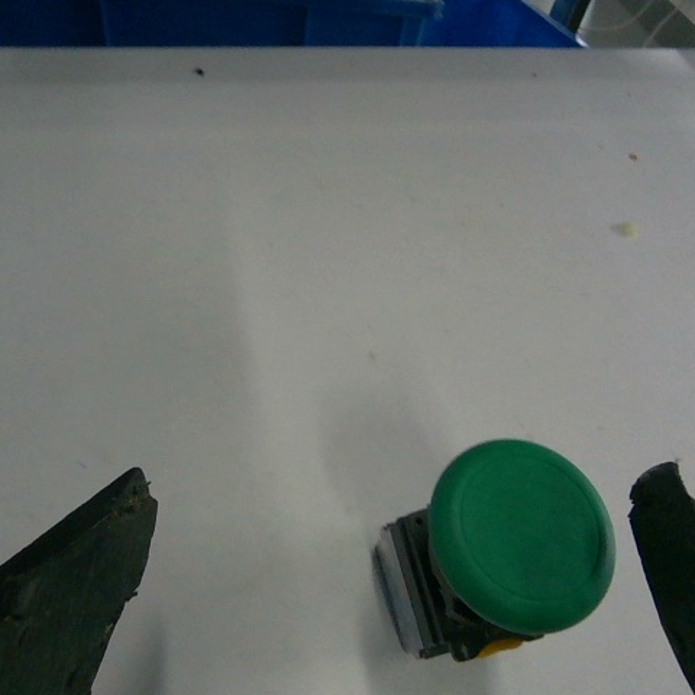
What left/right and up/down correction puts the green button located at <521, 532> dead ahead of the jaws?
right by 0.027 metres; down by 0.016 metres
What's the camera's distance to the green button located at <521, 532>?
0.114 metres
